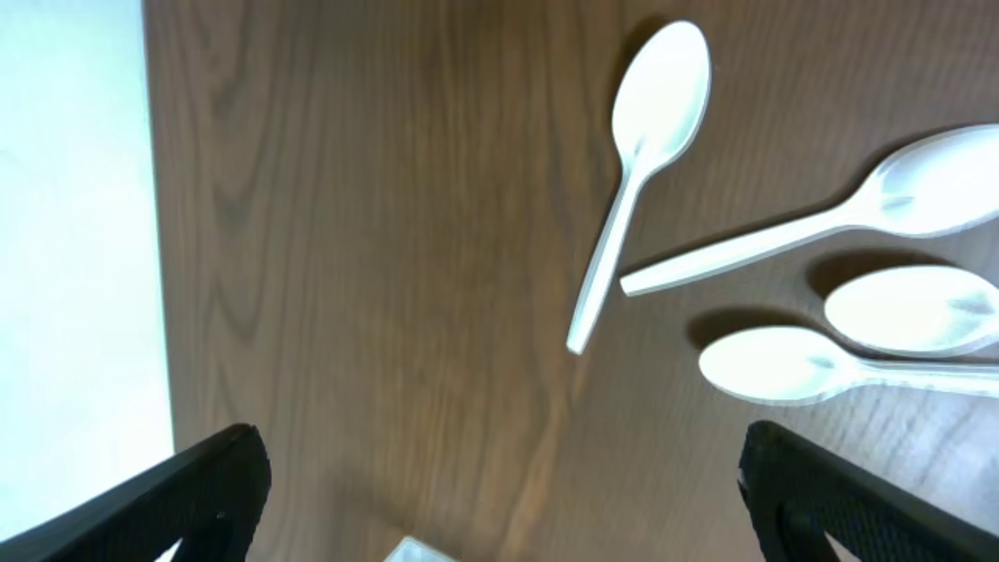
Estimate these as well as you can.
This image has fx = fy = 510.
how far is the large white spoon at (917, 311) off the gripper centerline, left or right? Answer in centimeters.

right 17.7 cm

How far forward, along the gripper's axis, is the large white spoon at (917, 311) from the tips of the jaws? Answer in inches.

approx. 4.6 in

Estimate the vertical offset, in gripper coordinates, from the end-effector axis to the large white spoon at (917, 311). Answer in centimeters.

down 2.9 cm

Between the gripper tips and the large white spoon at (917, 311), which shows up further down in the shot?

the gripper tips

